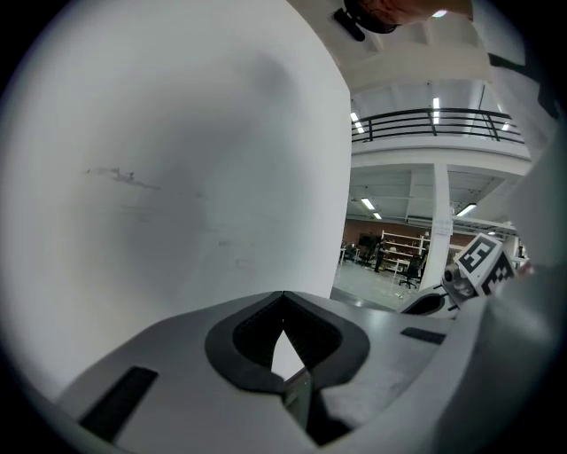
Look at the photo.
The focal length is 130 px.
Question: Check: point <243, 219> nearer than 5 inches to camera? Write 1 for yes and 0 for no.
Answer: 0

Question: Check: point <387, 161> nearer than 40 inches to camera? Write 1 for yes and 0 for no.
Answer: 0

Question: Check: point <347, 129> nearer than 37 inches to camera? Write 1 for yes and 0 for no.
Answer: 1

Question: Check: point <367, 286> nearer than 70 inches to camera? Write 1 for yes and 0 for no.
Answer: 0

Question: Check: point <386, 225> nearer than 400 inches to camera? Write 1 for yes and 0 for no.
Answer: 1

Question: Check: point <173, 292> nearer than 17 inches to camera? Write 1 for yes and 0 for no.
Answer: 1

